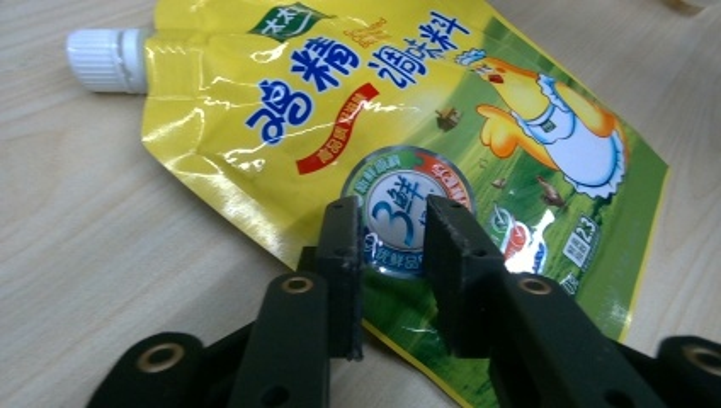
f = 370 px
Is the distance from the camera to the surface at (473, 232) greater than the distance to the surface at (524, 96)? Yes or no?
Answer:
no
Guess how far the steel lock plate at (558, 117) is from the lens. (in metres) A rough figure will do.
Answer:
not in the image
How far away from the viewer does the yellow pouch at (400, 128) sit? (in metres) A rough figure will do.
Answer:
0.11 m
